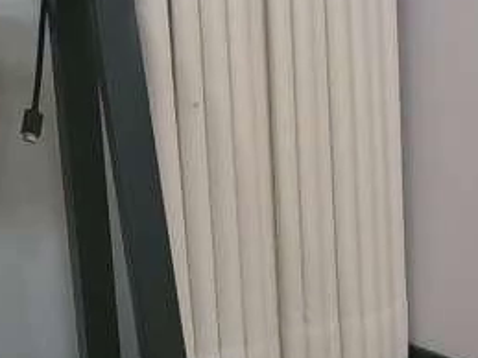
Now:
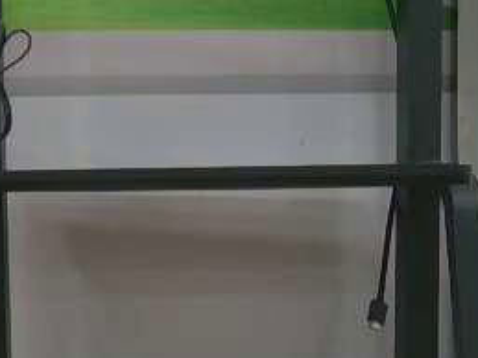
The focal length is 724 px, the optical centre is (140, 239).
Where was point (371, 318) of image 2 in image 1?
[26, 129]
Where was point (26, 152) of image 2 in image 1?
out of view
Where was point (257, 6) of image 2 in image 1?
out of view
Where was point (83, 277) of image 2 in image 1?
out of view
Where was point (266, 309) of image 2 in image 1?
out of view
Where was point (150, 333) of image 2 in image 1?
out of view
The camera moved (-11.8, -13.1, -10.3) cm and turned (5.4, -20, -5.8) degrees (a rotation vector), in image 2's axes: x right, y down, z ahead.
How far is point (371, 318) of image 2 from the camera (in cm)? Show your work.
Match in image 1: (26, 129)
Lens distortion: small
With the camera's turn undone = (26, 129) rotated by (-5.4, 20, 5.8) degrees = (289, 200)
Disparity in y = 200 - 318 = -118 px
Pixels from centre = 200 - 239 = -39 px
Depth = (focal length * move down - pixels from centre * move ahead) / disparity = (724 * (-13.1) - (-39) * (-10.3)) / (-118) = (-9484.4 - 401.7) / (-118) = -9886.1 / (-118) = 83.8 cm
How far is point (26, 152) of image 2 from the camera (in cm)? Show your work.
Match in image 1: out of view, so can't triangulate
Depth by eye ≈ 96.1 cm
